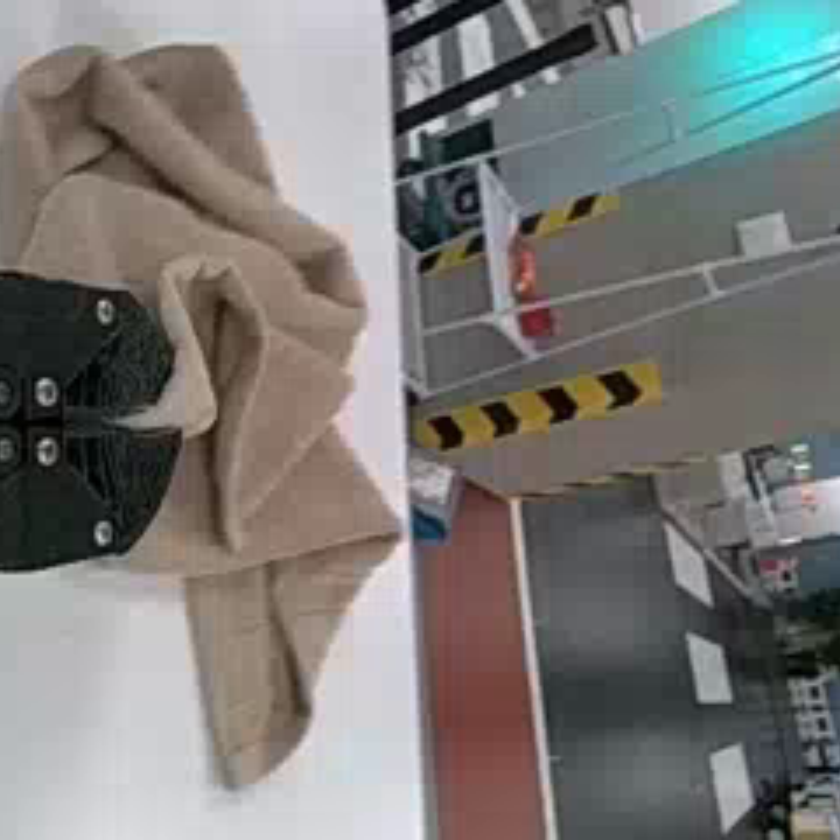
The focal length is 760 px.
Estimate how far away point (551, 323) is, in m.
2.167
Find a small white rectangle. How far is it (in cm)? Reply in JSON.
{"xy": [729, 799], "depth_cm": 593.3}
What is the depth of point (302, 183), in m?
0.597
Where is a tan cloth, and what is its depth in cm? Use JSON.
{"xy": [148, 208], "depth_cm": 35.3}
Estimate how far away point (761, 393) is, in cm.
227.3
